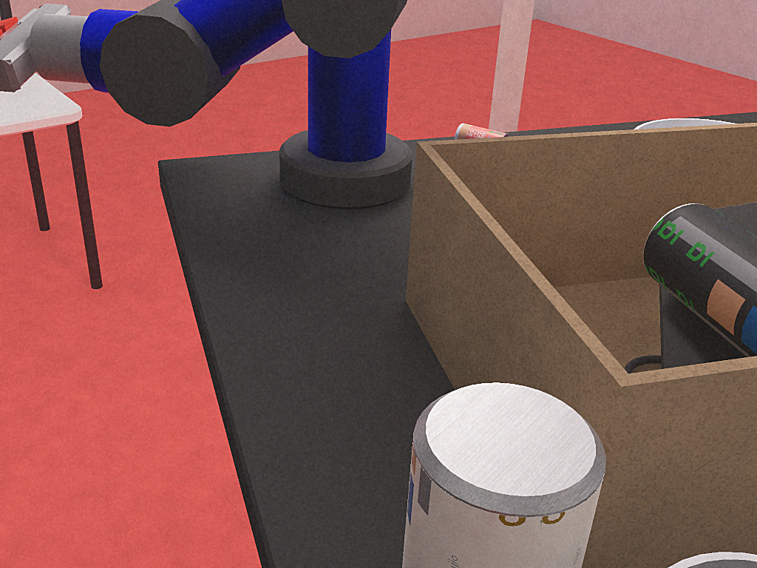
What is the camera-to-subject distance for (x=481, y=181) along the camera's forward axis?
54.6cm

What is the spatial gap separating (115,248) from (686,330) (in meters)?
1.969

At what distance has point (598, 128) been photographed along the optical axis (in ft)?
3.032

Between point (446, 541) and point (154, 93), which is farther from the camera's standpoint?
point (154, 93)

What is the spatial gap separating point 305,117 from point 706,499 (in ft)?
9.751

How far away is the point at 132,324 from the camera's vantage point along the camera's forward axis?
1924 millimetres

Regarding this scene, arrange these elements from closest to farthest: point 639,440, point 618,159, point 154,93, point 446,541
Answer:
point 446,541 < point 639,440 < point 618,159 < point 154,93

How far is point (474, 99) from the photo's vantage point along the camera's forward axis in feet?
11.486

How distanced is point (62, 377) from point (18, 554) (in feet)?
1.566

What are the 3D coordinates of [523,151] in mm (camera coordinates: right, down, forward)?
(96, -87, 543)

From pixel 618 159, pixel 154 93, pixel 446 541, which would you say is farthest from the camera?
pixel 154 93

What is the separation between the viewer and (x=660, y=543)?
37.0 cm

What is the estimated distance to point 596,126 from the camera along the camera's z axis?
93.0 cm

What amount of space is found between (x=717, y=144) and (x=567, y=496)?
40.4cm

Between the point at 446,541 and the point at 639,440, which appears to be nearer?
the point at 446,541

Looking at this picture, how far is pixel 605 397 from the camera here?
32.4cm

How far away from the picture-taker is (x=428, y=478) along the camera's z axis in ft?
0.886

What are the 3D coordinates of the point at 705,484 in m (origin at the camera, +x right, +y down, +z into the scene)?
(0.142, 0.087, 0.356)

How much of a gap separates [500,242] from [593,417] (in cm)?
11.0

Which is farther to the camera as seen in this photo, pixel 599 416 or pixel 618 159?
pixel 618 159

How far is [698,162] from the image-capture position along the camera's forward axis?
585 millimetres

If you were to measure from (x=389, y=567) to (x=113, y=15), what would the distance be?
52.9 centimetres

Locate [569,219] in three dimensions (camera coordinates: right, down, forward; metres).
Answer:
(0.135, -0.046, 0.580)
